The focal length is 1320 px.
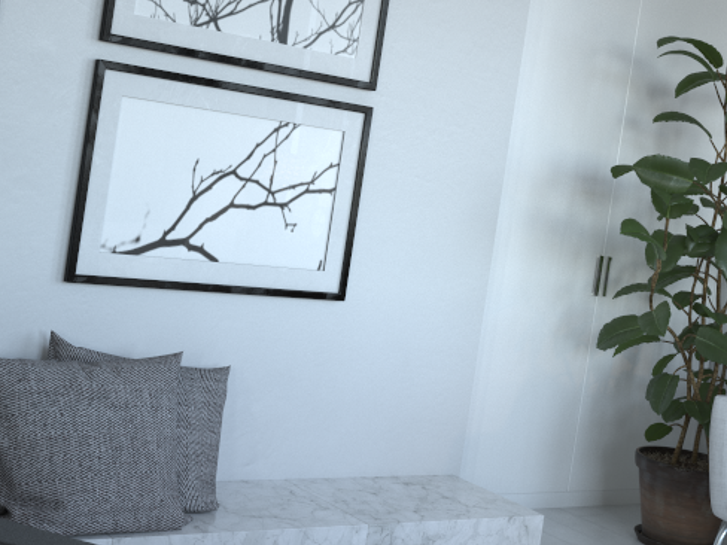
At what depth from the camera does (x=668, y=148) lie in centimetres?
434

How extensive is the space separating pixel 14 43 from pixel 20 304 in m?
0.59

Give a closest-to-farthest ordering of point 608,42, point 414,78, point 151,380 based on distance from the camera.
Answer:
point 151,380, point 414,78, point 608,42

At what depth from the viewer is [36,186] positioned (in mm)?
3008

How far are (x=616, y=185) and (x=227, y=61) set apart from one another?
1.55m

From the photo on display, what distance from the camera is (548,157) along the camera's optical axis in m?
4.04

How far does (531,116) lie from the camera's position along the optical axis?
397 cm

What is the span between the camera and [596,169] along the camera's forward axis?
13.7 feet

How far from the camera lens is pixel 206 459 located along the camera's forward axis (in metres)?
3.13

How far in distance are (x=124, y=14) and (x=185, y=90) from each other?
0.24 m

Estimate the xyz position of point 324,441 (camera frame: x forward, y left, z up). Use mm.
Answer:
(3589, 106, -451)

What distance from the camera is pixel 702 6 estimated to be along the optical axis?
4335 mm

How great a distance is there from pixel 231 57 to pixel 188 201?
14.6 inches

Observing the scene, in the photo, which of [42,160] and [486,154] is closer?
[42,160]

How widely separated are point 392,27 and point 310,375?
955mm

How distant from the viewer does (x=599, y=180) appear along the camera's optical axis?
4.18m

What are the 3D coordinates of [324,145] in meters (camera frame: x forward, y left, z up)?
(3.42, 0.10, 0.33)

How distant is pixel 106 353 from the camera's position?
3.11 metres

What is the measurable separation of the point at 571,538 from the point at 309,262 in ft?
4.01

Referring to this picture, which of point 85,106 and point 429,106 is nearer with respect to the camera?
point 85,106

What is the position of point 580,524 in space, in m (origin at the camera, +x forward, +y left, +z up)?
(4.14, -0.67, -0.77)

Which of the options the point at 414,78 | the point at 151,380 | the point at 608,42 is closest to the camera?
the point at 151,380
